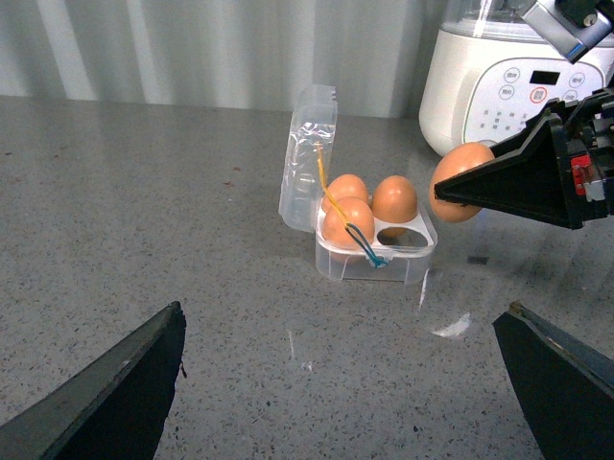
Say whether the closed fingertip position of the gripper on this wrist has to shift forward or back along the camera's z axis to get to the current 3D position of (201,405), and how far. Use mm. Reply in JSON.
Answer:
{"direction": "forward", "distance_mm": 118}

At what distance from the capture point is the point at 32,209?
0.397m

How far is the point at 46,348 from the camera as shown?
249 millimetres

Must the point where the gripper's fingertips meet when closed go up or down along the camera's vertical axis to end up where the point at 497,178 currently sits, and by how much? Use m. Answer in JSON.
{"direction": "up", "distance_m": 0.057}

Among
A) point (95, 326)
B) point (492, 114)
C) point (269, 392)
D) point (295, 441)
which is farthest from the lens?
point (492, 114)

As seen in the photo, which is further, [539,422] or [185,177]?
[185,177]

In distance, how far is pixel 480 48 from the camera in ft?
1.480

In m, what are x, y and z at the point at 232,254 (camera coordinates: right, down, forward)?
(-0.066, 0.017, 0.345)

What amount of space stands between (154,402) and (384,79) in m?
0.738

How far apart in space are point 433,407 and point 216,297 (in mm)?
170

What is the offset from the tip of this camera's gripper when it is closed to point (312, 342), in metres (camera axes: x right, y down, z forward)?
(-0.005, 0.052, 0.162)

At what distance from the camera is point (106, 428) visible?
0.067m

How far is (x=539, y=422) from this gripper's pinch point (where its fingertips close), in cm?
5.1

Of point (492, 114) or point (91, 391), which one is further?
point (492, 114)

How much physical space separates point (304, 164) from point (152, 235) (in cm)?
18.0

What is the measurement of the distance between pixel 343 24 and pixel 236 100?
9.54 inches

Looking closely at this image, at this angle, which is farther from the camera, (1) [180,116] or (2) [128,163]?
(1) [180,116]

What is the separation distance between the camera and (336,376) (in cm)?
24.1

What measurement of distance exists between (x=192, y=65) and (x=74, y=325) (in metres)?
0.593

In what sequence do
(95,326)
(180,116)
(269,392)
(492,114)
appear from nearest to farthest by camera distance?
(269,392)
(95,326)
(492,114)
(180,116)

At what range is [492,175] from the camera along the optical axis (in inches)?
9.39

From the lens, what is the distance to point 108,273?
12.37 inches

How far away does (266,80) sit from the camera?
728 mm

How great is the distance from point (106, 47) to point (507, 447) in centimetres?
83.0

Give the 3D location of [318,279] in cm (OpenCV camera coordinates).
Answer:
(1.0, 3.6, 32.0)

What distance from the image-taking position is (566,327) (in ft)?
0.944

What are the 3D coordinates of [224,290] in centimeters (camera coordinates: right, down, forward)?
(-6.5, 4.4, 30.4)
